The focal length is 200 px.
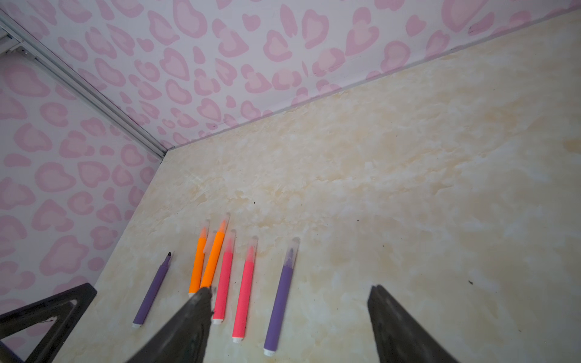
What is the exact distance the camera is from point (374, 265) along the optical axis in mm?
258

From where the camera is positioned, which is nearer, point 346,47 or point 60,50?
point 346,47

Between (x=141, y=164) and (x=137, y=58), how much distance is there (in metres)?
0.333

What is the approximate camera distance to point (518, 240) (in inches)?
8.37

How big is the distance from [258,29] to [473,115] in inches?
16.57

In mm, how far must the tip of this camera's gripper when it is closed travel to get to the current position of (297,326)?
205

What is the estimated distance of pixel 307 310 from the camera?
264mm

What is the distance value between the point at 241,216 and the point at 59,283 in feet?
1.668

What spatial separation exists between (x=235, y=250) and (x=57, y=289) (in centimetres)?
50.4

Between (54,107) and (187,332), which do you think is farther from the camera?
(54,107)

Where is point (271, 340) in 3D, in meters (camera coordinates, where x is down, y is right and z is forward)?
(0.185, -0.022, 0.255)

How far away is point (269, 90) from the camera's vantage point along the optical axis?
0.536 meters

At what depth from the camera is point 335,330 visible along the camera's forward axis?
240 mm

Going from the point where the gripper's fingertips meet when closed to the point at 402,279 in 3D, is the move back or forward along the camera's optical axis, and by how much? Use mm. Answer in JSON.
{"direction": "forward", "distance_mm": 143}

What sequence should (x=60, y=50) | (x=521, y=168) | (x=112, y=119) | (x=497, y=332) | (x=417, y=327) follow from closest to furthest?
(x=417, y=327) < (x=497, y=332) < (x=521, y=168) < (x=60, y=50) < (x=112, y=119)

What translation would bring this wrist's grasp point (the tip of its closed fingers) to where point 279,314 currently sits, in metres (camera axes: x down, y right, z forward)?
(0.112, -0.011, 0.173)

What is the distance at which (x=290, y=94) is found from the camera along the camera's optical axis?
0.540m

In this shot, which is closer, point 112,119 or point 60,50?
point 60,50

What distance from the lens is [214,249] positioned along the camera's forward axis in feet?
1.214

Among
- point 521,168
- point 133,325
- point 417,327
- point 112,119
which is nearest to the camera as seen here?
point 417,327

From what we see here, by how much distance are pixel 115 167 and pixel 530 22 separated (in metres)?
1.040

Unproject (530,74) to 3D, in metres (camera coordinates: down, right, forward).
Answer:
(-0.151, 0.360, 0.302)

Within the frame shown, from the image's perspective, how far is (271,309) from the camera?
0.284 metres

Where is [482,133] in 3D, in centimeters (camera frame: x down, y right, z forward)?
(-6.5, 27.3, 28.6)

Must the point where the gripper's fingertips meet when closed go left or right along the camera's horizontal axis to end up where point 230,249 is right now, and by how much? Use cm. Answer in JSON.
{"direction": "left", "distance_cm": 10.2}

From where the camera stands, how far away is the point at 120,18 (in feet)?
1.464

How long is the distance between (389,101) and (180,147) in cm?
67.9
